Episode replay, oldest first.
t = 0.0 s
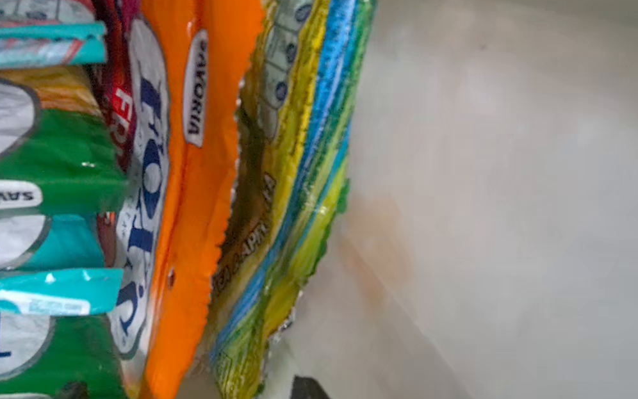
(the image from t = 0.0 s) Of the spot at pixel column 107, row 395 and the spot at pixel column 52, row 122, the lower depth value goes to the spot at pixel column 52, row 122.
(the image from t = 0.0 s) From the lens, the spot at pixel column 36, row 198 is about 0.092m away.
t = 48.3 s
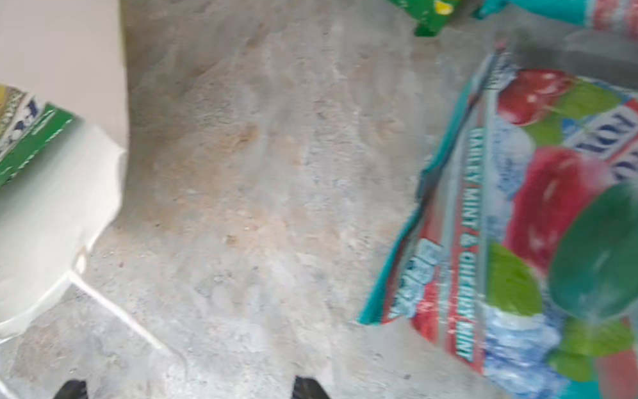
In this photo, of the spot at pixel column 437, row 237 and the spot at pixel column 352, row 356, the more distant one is the spot at pixel column 352, row 356.
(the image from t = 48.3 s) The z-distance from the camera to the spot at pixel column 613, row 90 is 0.202m.
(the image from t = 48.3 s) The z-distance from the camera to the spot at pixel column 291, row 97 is 0.264m.
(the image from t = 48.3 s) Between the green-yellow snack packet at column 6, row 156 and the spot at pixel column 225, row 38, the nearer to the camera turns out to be the green-yellow snack packet at column 6, row 156.
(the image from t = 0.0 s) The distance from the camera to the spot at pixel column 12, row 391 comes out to 0.104m.
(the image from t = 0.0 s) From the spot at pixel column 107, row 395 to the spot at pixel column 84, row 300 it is 0.029m.
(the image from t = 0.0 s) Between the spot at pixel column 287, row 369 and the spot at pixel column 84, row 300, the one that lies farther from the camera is the spot at pixel column 287, row 369.
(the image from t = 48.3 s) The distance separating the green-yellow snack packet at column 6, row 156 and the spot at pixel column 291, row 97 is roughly 0.181m.
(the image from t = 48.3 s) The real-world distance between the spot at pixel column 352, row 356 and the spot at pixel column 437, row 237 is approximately 0.076m.
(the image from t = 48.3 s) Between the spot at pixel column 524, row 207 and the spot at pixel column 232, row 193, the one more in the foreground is the spot at pixel column 524, row 207.
